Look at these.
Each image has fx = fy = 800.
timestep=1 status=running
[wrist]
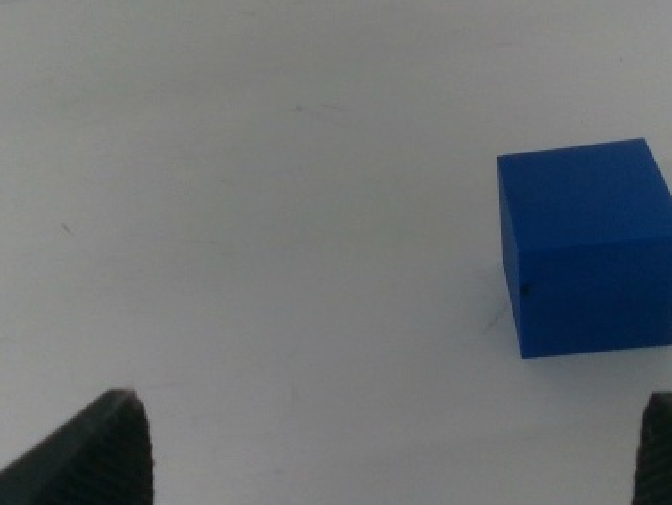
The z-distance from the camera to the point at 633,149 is 26.9 centimetres.
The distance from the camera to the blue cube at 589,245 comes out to 24.2 centimetres.
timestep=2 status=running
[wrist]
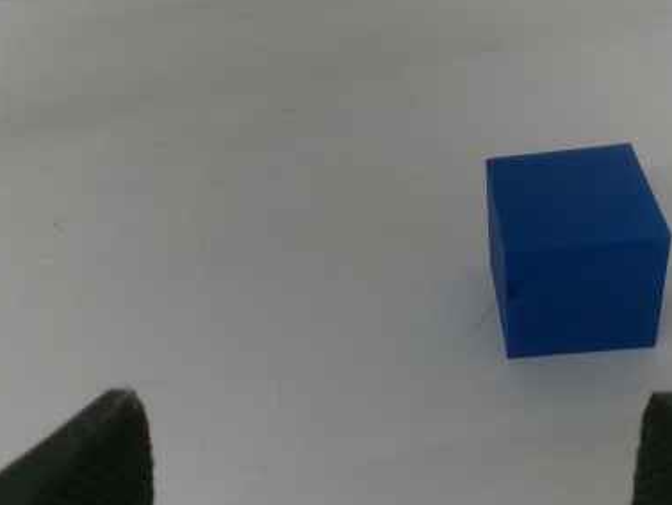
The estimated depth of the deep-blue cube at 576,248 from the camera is 24.6 centimetres.
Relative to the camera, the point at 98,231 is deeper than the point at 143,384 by 7.5 centimetres.
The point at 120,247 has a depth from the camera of 36.4 centimetres.
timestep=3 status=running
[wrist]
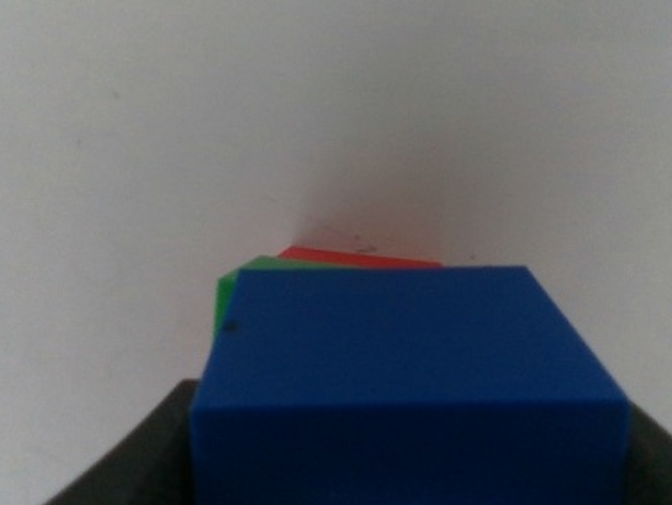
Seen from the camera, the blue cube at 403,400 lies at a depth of 9.8 centimetres.
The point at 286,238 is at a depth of 25.2 centimetres.
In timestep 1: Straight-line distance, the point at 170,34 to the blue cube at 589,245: 36.3 centimetres.
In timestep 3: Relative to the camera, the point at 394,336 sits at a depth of 11.7 centimetres.
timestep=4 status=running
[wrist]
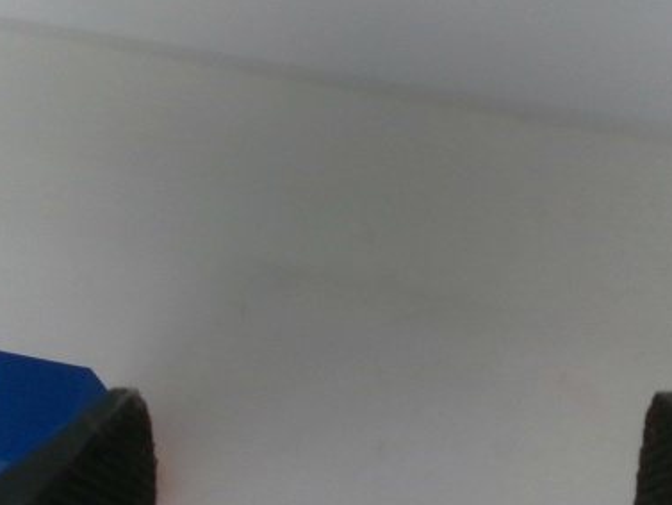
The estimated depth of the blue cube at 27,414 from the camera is 37.4 centimetres.
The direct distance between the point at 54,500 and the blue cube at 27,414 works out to 30.9 centimetres.
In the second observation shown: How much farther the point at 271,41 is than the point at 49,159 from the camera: 6.8 centimetres.
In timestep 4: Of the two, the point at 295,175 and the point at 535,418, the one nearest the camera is the point at 535,418.
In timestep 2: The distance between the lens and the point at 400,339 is 29.7 centimetres.
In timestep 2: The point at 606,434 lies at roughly 25.4 centimetres from the camera.
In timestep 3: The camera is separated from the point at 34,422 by 25.4 centimetres.
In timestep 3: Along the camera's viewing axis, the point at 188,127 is 24.8 centimetres out.
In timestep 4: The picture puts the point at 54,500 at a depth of 8.9 centimetres.
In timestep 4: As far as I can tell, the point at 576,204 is 61.3 centimetres from the camera.
